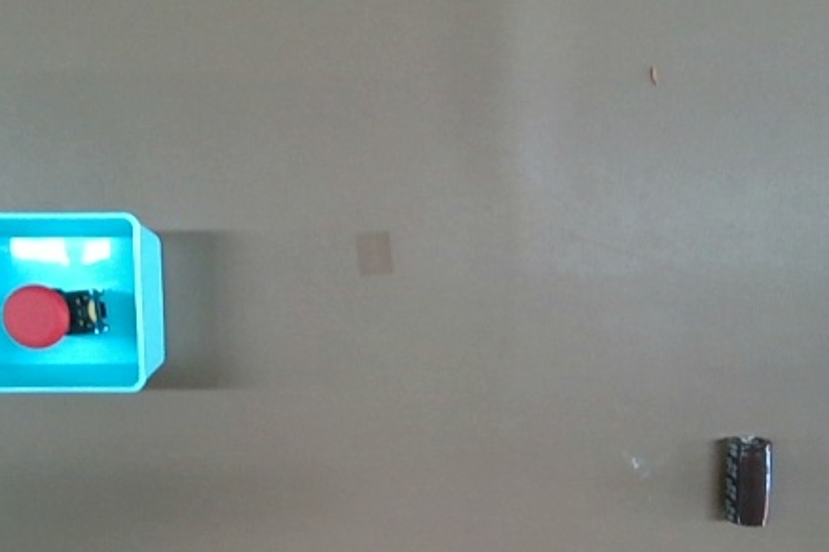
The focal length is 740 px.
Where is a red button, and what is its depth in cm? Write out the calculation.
Position in the image: (33, 312)
Edge pixels: (2, 316), (69, 316)
Size in pixels = 69 - 2 = 67 px
Physical size ≈ 3.8 cm
Depth = focal length * physical size / size in pixels = 740 * 3.8 / 67 = 42.0 cm
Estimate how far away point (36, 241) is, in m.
0.504
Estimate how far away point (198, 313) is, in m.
0.517
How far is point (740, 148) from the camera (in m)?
0.519
